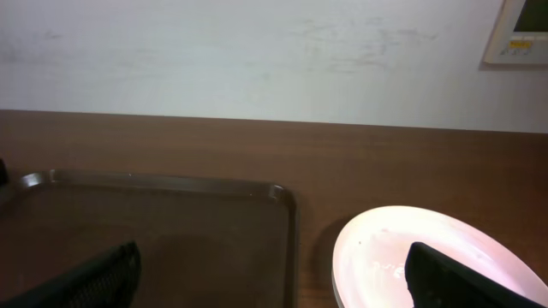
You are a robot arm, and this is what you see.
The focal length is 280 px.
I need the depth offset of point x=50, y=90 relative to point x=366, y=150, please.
The depth gap between point x=366, y=150 and the farther point x=50, y=90 is 5.1in.
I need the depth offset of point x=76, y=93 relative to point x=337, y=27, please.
The depth gap between point x=337, y=27 and the farther point x=76, y=93 is 4.3in.
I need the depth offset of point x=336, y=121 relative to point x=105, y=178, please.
The depth gap between point x=105, y=178 and the farther point x=336, y=121 is 8.3in.
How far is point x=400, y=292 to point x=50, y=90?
The distance of point x=400, y=292 from point x=50, y=90 is about 31.4in.
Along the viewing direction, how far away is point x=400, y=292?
Along the camera's viewing axis, point x=400, y=292 is 10.3in out.
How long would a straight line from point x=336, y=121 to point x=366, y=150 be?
The distance separating point x=336, y=121 and point x=366, y=150 is roughly 5.0in.
